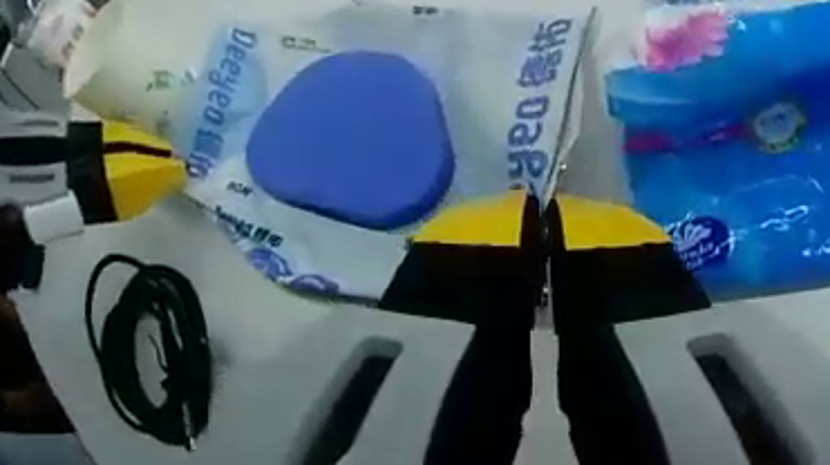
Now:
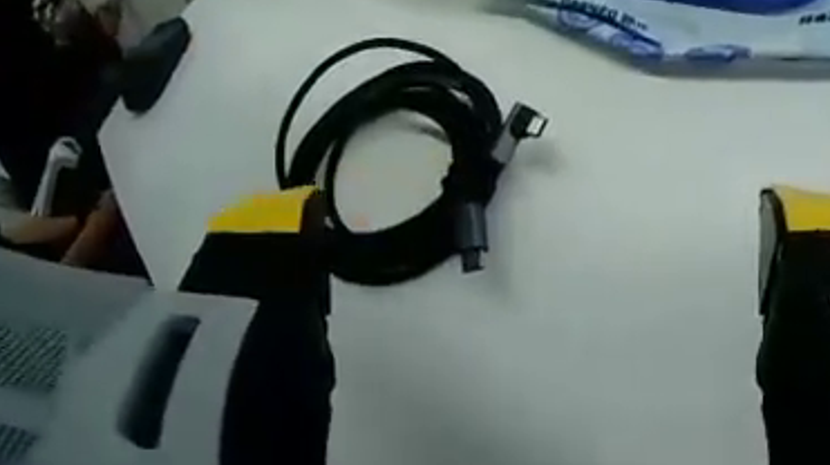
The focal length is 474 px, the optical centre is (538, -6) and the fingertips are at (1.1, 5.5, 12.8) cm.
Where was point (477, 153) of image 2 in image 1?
[175, 364]
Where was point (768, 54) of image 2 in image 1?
[357, 294]
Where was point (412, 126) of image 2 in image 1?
[149, 337]
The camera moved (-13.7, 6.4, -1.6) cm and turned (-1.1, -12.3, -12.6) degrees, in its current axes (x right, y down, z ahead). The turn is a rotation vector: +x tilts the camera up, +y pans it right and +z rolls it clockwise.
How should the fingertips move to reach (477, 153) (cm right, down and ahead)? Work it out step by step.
Match in image 1: (175, 364)
Lens distortion: too large to triangulate
Depth by eye ≈ 16.4 cm
Right of the camera ≈ -2.2 cm
Down from the camera ≈ 5.8 cm
From the fingertips = (right, down, depth) - fingertips = (-2.2, 5.8, 16.4) - (1.1, 5.5, 12.8) = (-3.3, 0.3, 3.6) cm
Between the fingers? no
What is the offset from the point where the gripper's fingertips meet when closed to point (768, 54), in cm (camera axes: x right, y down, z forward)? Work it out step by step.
Match in image 1: (357, 294)
Lens distortion: too large to triangulate
Depth by eye ≈ 16.1 cm
Right of the camera ≈ 8.6 cm
Down from the camera ≈ 2.3 cm
From the fingertips = (right, down, depth) - fingertips = (8.6, 2.3, 16.1) - (1.1, 5.5, 12.8) = (7.5, -3.2, 3.3) cm
Between the fingers? no
